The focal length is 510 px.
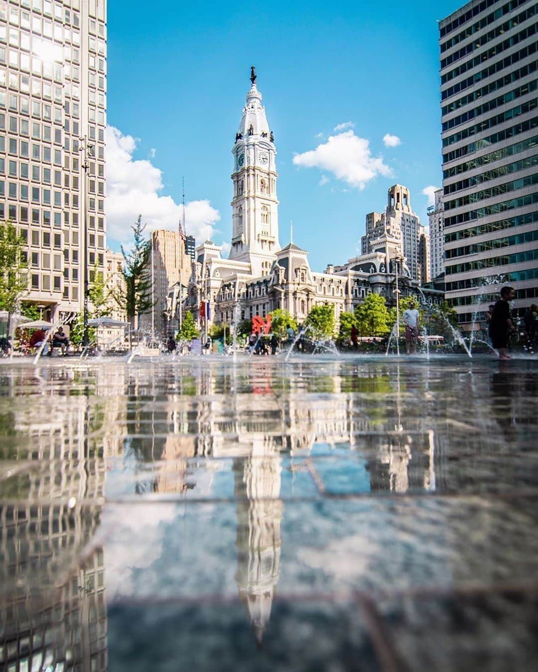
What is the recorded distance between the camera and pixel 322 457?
250cm

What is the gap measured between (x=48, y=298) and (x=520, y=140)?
5739 cm

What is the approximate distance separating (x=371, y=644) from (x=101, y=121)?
73910 mm

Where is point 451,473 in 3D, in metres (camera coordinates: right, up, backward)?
(0.75, -0.57, -2.08)

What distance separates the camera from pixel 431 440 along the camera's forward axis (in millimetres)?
2912

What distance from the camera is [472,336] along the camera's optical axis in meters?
54.9

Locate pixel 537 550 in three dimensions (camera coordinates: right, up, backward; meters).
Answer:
(0.68, -0.54, -1.28)

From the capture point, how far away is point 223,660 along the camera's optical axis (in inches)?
33.9

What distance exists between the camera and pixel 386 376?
369 inches

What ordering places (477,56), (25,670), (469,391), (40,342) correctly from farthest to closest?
(477,56) > (40,342) > (469,391) > (25,670)

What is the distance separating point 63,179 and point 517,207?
5330 cm

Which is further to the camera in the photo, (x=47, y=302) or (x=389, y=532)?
(x=47, y=302)

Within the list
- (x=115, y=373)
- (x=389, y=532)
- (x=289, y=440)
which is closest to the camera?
(x=389, y=532)

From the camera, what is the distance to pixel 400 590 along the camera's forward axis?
107 cm

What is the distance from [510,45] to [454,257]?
26327 mm

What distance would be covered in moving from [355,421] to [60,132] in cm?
6188

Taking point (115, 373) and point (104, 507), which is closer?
point (104, 507)

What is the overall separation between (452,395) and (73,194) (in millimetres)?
64656

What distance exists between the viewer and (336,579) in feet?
3.77

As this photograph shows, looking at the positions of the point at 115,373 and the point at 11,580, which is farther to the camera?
the point at 115,373

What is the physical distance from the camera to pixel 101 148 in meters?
65.2

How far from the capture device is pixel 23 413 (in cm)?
434

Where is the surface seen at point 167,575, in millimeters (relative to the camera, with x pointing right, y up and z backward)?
(-238, -559, -1184)
